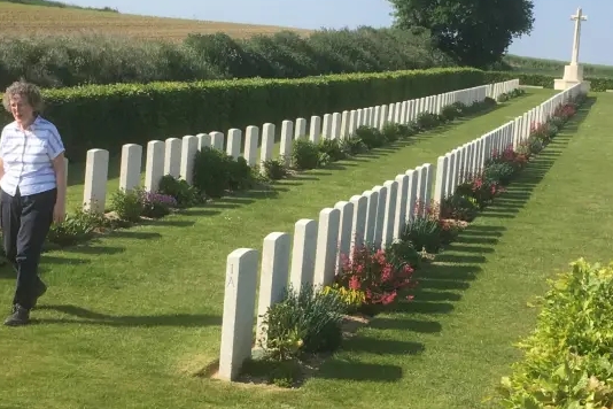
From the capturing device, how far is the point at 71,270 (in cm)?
890

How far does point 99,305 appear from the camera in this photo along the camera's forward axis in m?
7.89

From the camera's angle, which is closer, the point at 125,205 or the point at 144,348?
the point at 144,348

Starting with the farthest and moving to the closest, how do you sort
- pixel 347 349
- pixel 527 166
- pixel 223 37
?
pixel 223 37 > pixel 527 166 > pixel 347 349

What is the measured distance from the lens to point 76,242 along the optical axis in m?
10.2

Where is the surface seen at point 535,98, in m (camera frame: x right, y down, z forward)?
(12.01, -5.57, 52.68)

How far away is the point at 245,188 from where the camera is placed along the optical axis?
588 inches

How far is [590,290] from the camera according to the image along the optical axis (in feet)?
17.1

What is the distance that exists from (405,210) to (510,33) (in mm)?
64027

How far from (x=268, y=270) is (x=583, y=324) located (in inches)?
105

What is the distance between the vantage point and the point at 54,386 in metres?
5.86

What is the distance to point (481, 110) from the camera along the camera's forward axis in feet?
133

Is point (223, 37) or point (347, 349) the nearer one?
point (347, 349)

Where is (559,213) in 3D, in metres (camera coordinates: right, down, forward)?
(3.85, 0.13, 15.22)

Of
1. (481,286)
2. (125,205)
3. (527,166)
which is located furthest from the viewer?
(527,166)

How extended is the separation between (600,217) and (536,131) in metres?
12.4

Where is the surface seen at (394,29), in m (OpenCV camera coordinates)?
(5.84, -11.61, 67.12)

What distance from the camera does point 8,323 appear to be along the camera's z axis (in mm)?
7090

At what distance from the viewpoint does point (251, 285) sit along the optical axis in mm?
6364

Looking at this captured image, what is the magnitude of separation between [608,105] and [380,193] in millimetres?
45254

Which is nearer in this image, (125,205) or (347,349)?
(347,349)

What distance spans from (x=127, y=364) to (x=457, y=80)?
148 feet

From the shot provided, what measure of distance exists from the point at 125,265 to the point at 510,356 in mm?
3791
